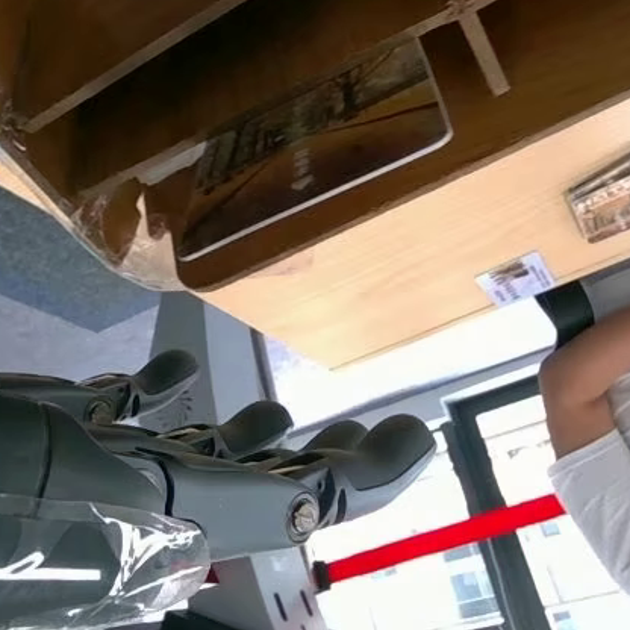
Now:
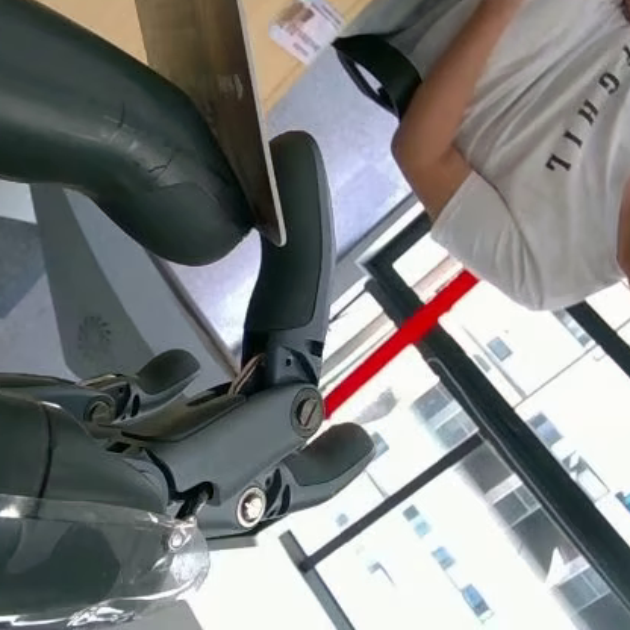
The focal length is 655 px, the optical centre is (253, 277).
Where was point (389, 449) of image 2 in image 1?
[403, 597]
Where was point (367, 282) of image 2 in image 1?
[443, 423]
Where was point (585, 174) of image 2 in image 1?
out of view
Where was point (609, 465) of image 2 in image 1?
out of view
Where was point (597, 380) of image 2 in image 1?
out of view
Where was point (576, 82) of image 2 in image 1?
out of view
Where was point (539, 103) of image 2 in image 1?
out of view
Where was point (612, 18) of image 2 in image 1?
out of view
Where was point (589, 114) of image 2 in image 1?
out of view
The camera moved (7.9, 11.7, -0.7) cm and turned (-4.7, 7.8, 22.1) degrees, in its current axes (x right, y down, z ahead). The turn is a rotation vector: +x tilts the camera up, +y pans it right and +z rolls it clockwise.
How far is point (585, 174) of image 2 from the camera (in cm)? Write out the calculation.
Match in image 1: out of view, so can't triangulate
Depth ≈ 90.9 cm
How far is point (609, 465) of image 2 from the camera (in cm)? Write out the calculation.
Match in image 1: out of view, so can't triangulate
Depth ≈ 313.4 cm
